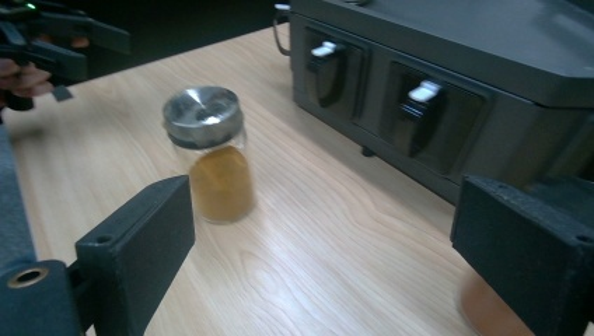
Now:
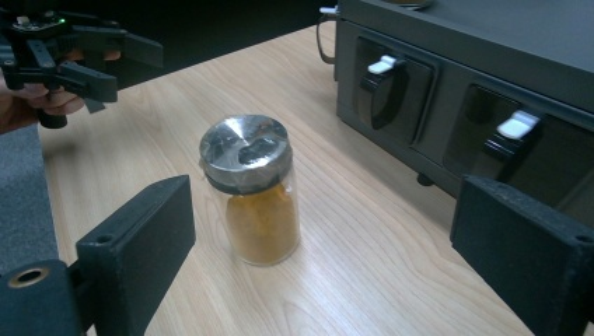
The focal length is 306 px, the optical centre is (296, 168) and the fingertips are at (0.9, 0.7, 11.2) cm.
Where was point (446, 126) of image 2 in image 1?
[378, 101]
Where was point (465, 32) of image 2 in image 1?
[385, 19]
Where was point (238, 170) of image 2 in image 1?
[196, 125]
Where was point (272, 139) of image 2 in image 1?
[225, 103]
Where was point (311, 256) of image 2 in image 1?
[266, 215]
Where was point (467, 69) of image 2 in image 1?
[388, 49]
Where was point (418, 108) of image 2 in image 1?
[355, 86]
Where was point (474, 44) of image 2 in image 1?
[392, 28]
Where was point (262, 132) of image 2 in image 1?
[217, 99]
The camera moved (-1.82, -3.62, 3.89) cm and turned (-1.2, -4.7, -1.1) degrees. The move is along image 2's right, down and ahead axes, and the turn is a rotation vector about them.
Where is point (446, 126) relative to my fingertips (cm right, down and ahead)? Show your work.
Match in image 1: (378, 101)
Lens distortion: small
Corrected for the turn = (378, 101) rotated by (1.2, 4.7, 1.1) degrees = (407, 94)
Disparity in x = 407 − 446 = -39 px
Pixels from centre = 407 − 296 = 111 px
Depth = (focal length × move right − pixels from centre × move ahead) / disparity = (306 × (-1.82) − 111 × 3.89) / (-39) = (-556.92 − 431.79) / (-39) = -988.71 / (-39) = 25.4 cm
Right of the camera = (x − centre x) × depth / focal length = (446 − 296) × 25.4 / 306 = 12.5 cm
Down from the camera = (y − centre y) × depth / focal length = (126 − 168) × 25.4 / 306 = -3.5 cm
From the fingertips = (right, down, depth) − fingertips = (12.5, -3.5, 25.4) − (0.9, 0.7, 11.2) = (11.6, -4.2, 14.2) cm
Between the fingers? no
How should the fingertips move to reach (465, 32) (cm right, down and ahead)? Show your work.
Match in image 1: (385, 19)
Lens distortion: small
Corrected for the turn = (385, 19) rotated by (1.2, 4.7, 1.1) degrees = (417, 9)
Disparity in x = 417 − 465 = -48 px
Pixels from centre = 417 − 296 = 121 px
Depth = (focal length × move right − pixels from centre × move ahead) / disparity = (306 × (-1.82) − 121 × 3.89) / (-48) = (-556.92 − 470.69) / (-48) = -1027.61 / (-48) = 21.4 cm
Right of the camera = (x − centre x) × depth / focal length = (465 − 296) × 21.4 / 306 = 11.8 cm
Down from the camera = (y − centre y) × depth / focal length = (32 − 168) × 21.4 / 306 = -9.5 cm
From the fingertips = (right, down, depth) − fingertips = (11.8, -9.5, 21.4) − (0.9, 0.7, 11.2) = (10.9, -10.2, 10.2) cm
Between the fingers? no
